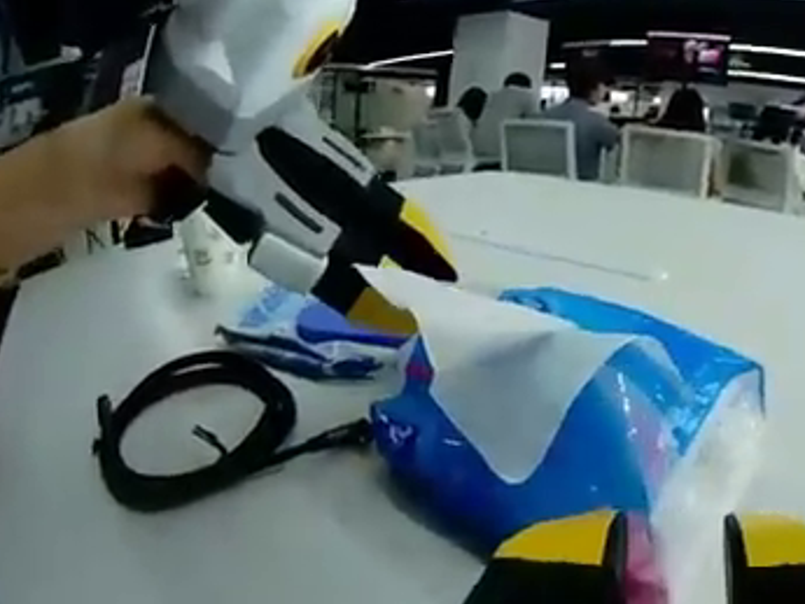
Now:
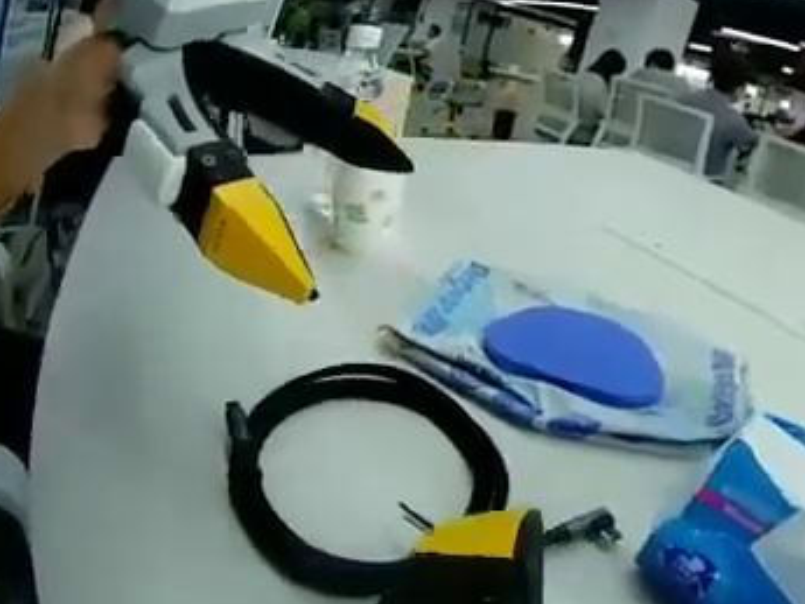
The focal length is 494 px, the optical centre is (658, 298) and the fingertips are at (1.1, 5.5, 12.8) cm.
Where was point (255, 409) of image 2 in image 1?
[122, 403]
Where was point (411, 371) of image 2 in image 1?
[232, 351]
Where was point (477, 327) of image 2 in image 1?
[292, 316]
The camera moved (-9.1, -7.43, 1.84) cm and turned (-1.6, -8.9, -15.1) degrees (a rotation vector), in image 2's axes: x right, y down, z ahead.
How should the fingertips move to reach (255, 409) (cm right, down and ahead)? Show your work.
In image 1: (122, 403)
Lens distortion: too large to triangulate
Depth ≈ 16.8 cm
Right of the camera ≈ -18.8 cm
Down from the camera ≈ 5.2 cm
From the fingertips = (right, down, depth) - fingertips = (-18.8, 5.2, 16.8) - (1.1, 5.5, 12.8) = (-19.9, -0.3, 4.0) cm
Would the fingertips close on that exact spot? no
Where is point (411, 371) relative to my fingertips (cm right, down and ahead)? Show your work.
In image 1: (232, 351)
Lens distortion: too large to triangulate
Depth ≈ 22.9 cm
Right of the camera ≈ -12.7 cm
Down from the camera ≈ 3.8 cm
From the fingertips = (right, down, depth) - fingertips = (-12.7, 3.8, 22.9) - (1.1, 5.5, 12.8) = (-13.8, -1.7, 10.1) cm
Would the fingertips close on that exact spot? no
